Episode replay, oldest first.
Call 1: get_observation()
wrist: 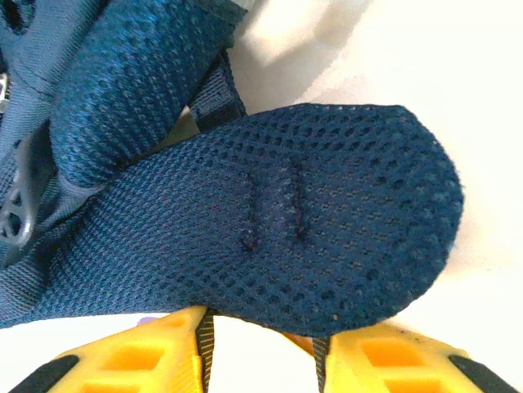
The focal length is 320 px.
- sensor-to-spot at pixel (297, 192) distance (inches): 3.1
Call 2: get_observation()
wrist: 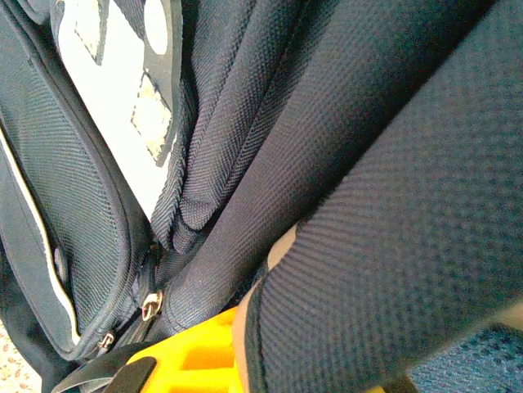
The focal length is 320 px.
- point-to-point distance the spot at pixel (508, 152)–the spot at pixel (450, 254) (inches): 0.7
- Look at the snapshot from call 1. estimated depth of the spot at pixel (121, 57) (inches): 3.3
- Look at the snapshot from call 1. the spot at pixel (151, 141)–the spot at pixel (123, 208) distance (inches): 1.0
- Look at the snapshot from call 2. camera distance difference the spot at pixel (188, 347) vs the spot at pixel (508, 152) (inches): 0.9
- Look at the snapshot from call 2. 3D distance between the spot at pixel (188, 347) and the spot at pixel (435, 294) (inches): 2.0
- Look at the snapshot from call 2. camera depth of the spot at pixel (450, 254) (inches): 1.9
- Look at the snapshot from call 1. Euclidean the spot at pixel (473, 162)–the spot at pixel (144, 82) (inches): 3.8
